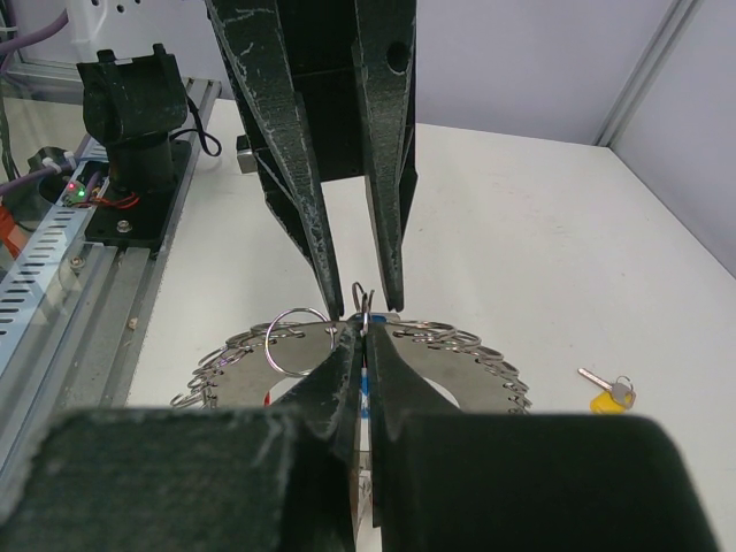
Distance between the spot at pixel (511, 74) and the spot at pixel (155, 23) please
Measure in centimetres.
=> 59 cm
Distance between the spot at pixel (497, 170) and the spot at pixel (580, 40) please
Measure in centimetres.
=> 28 cm
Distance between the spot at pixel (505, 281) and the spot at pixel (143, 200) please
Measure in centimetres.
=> 40 cm
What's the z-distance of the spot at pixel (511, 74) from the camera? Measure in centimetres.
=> 77 cm
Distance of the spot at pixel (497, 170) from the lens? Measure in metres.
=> 0.68 m
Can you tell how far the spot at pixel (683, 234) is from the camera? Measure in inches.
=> 25 in
